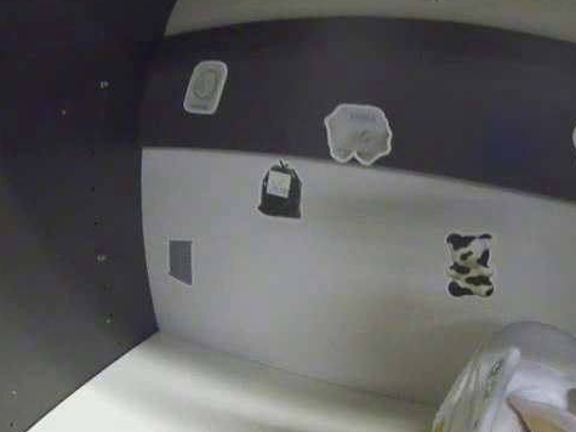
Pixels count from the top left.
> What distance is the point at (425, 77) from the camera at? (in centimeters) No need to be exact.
23 centimeters, roughly.
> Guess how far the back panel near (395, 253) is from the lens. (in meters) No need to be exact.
Somewhere near 0.26 meters.
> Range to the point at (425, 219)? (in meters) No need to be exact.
Roughly 0.24 meters from the viewpoint.
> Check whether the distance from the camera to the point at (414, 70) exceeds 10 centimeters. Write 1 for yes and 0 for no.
1
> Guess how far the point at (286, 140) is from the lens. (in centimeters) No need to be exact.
Approximately 28 centimeters.
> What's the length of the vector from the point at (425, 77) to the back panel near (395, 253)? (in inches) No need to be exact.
Just about 5 inches.
